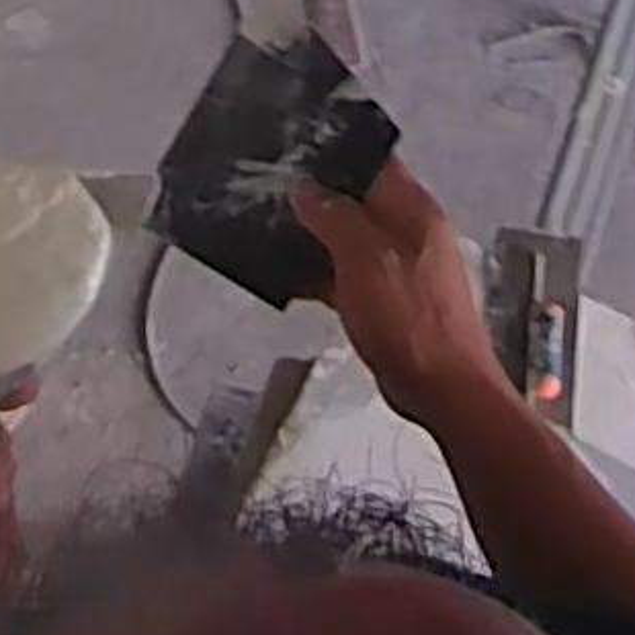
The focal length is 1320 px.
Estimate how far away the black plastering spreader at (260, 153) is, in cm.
64.6
